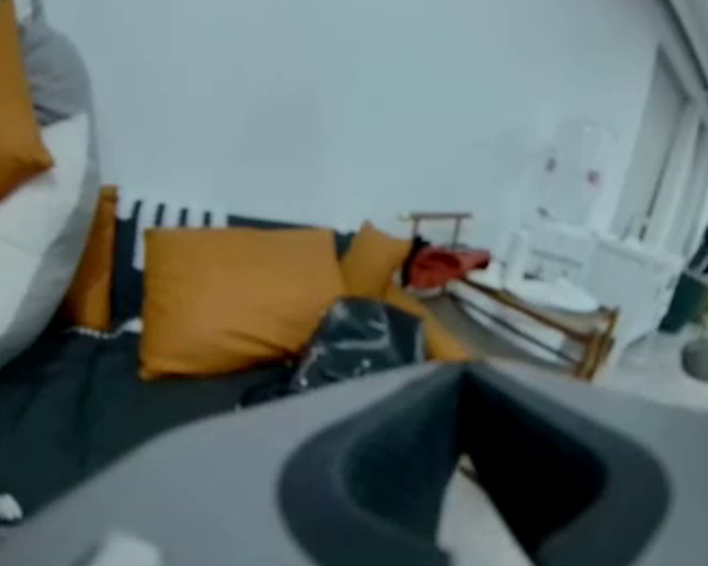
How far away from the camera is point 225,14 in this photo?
694 mm

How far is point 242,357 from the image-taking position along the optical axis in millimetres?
770

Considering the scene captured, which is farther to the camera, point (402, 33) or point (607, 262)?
point (607, 262)

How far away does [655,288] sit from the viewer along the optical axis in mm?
1638

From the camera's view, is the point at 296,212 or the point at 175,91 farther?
the point at 296,212

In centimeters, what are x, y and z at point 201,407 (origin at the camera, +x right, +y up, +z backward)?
(-30.5, -24.8, -66.4)

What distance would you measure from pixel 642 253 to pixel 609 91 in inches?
42.46

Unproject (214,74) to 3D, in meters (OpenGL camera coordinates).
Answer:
(-0.405, 0.520, -0.768)

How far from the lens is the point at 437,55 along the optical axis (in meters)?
0.920

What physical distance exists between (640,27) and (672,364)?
2.613 m

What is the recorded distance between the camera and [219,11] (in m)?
0.687

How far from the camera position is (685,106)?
2.042 metres

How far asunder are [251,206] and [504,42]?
1134 mm

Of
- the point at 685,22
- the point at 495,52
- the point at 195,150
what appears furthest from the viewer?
the point at 685,22

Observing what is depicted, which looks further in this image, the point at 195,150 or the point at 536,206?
the point at 536,206

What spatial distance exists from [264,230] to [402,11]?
811 mm

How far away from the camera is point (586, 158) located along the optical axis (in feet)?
3.237

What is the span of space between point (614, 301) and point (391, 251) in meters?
1.774

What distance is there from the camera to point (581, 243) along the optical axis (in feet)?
3.518

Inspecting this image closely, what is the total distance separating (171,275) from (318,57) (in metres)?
0.696

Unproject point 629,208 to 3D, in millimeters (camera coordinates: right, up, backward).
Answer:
(2459, 576, -2194)

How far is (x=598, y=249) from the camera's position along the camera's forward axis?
1.780m

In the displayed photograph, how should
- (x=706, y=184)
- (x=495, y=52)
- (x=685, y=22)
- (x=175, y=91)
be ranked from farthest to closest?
(x=706, y=184), (x=685, y=22), (x=495, y=52), (x=175, y=91)
